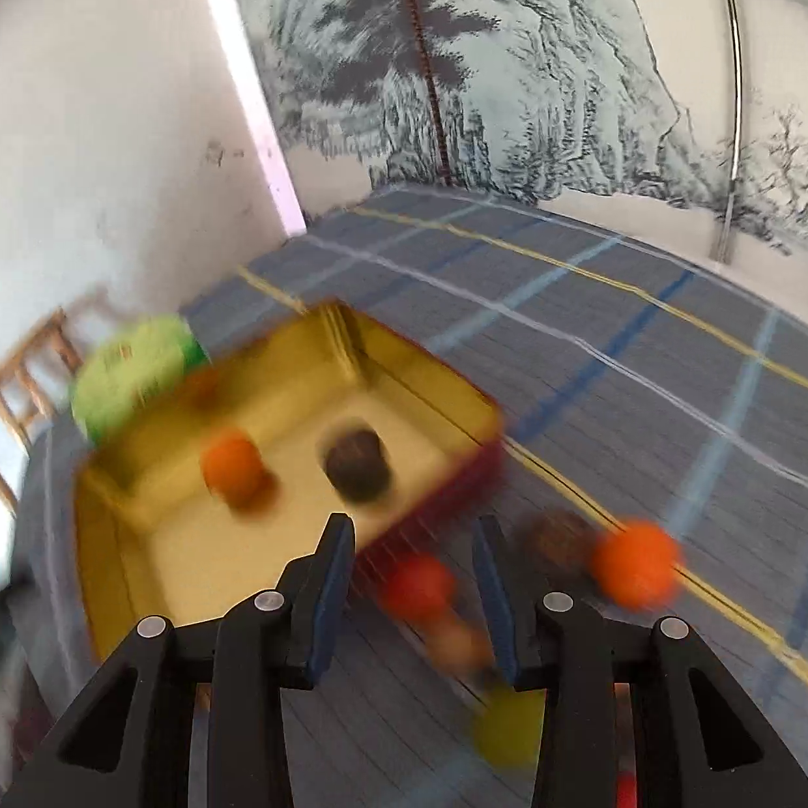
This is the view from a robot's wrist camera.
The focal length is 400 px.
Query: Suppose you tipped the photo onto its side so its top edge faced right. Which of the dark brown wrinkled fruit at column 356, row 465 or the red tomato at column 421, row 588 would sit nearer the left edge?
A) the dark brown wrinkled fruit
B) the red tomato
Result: B
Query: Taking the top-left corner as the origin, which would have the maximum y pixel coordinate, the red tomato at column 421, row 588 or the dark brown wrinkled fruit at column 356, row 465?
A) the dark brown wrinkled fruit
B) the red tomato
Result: B
